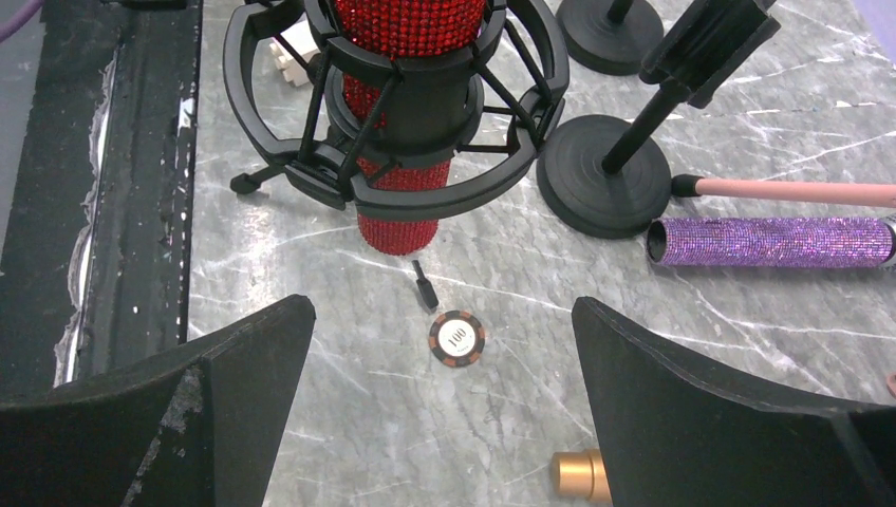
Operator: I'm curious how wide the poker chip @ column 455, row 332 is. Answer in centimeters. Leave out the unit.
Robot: 3.9
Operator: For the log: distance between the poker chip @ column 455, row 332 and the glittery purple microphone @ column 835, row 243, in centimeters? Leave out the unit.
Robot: 30.2
